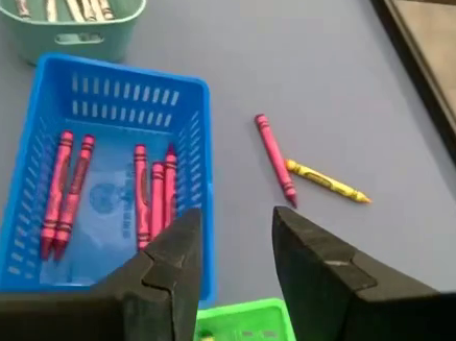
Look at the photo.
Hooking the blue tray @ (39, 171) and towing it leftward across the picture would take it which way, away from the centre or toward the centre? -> away from the centre
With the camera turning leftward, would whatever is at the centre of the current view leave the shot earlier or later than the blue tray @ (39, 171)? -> earlier
